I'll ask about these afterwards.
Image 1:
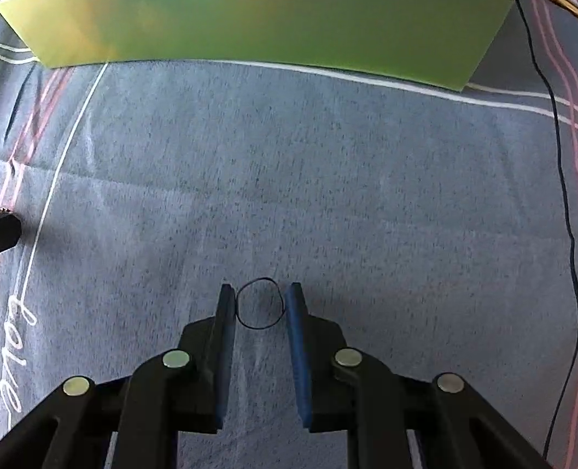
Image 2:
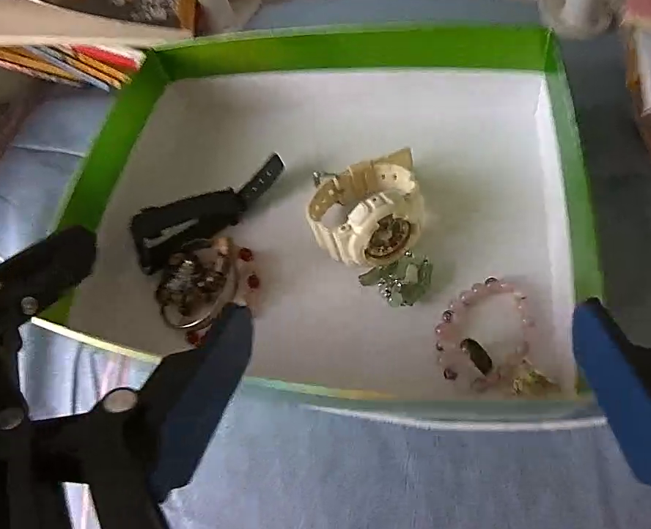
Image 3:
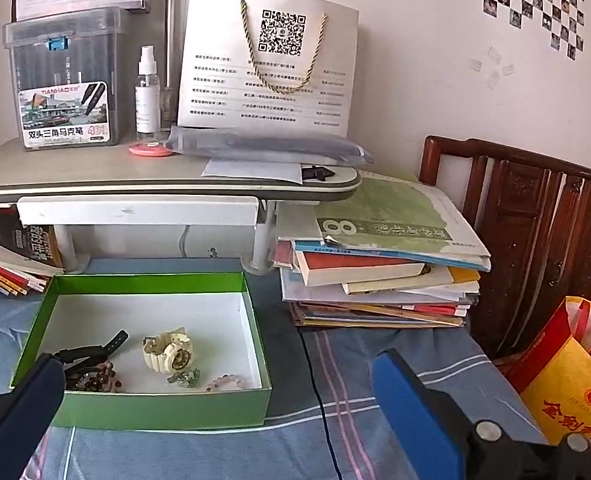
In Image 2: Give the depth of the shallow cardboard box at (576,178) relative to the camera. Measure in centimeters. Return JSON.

{"result_cm": 17.6}

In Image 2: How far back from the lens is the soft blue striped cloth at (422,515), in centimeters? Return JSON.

{"result_cm": 19.3}

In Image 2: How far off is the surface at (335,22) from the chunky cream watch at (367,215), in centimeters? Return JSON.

{"result_cm": 25.6}

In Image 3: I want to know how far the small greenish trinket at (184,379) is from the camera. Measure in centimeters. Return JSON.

{"result_cm": 40.6}

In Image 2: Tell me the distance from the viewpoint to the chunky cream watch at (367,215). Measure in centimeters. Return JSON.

{"result_cm": 21.9}

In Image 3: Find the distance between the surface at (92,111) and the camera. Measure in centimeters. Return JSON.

{"result_cm": 38.4}

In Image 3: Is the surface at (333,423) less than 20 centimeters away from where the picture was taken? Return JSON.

{"result": false}

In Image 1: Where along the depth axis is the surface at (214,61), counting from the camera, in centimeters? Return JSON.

{"result_cm": 16.8}

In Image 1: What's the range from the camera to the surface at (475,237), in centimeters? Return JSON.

{"result_cm": 14.1}

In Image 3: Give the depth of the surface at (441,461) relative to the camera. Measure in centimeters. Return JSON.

{"result_cm": 7.1}

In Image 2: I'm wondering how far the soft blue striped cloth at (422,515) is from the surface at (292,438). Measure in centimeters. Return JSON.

{"result_cm": 7.6}

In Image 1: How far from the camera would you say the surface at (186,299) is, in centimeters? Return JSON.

{"result_cm": 13.6}

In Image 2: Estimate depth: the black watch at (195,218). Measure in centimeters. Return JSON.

{"result_cm": 27.0}

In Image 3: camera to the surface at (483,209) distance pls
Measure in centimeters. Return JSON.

{"result_cm": 79.5}

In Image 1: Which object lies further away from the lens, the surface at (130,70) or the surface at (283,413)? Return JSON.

{"result": "surface at (130,70)"}

